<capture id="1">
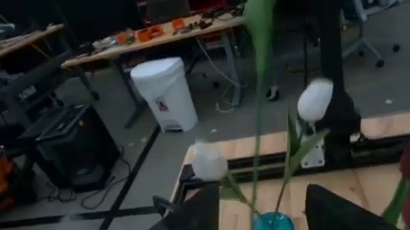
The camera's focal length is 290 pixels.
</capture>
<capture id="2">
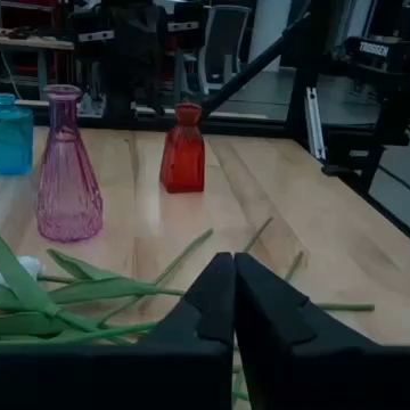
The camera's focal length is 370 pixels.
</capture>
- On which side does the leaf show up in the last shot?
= left
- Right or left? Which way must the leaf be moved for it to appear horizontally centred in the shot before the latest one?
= left
